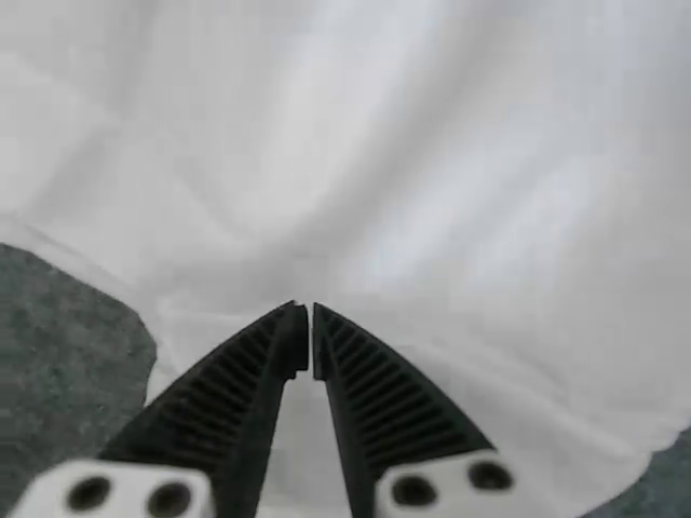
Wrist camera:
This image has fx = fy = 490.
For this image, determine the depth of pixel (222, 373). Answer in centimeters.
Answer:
10.1 centimeters
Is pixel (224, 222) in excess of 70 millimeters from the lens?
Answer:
yep
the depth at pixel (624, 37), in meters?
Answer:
0.124 meters
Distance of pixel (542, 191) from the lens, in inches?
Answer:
5.3 inches
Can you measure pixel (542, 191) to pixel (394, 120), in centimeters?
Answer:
4.5 centimeters
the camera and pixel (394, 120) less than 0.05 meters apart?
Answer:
nope
